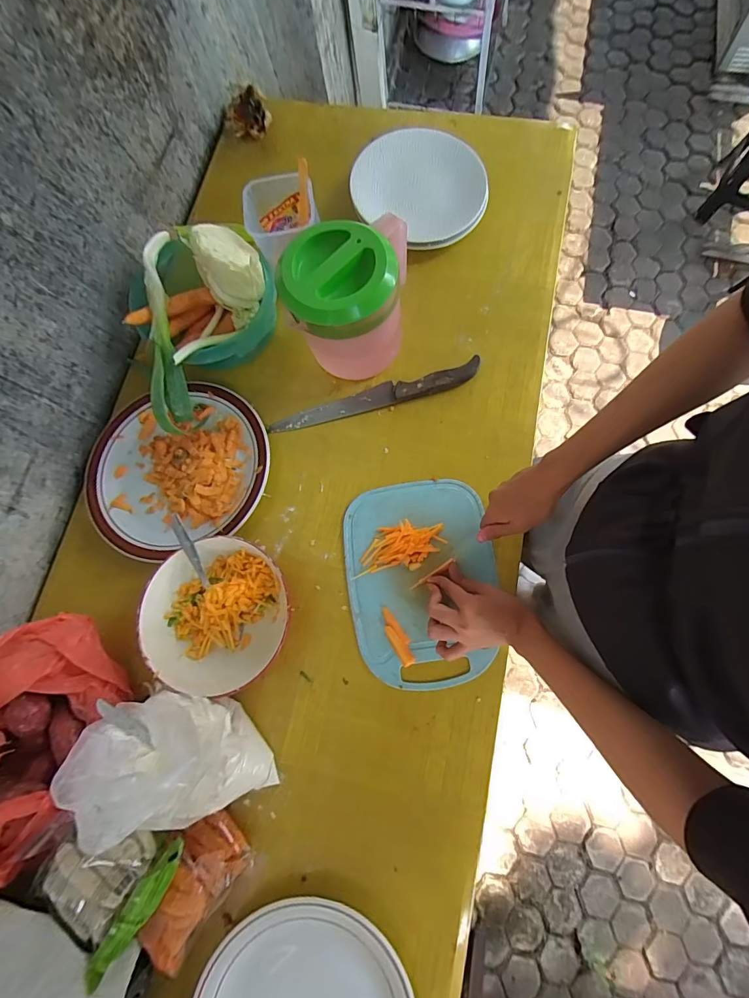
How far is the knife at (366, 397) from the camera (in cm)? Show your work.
Edges: (269, 431), (479, 368)
Actual size parallel to the image plane ≈ 30.4 cm
Size in the image = √((479 − 269)² + (431 − 368)²) = 219 px
Focal length ≈ 420 px
Distance = focal length × actual size ÷ size in the image = 420 × 30.4 ÷ 219 = 58.3 cm
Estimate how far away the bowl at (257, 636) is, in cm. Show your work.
Edges: (213, 537), (213, 697)
Actual size parallel to the image plane ≈ 19.1 cm
Size in the image = 697 − 537 = 160 px
Distance = focal length × actual size ÷ size in the image = 420 × 19.1 ÷ 160 = 50.1 cm
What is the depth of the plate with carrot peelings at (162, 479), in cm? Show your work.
Edges: (83, 476), (268, 475)
Actual size parallel to the image plane ≈ 24.8 cm
Size in the image = √((268 − 83)² + (476 − 475)²) = 185 px
Distance = focal length × actual size ÷ size in the image = 420 × 24.8 ÷ 185 = 56.3 cm
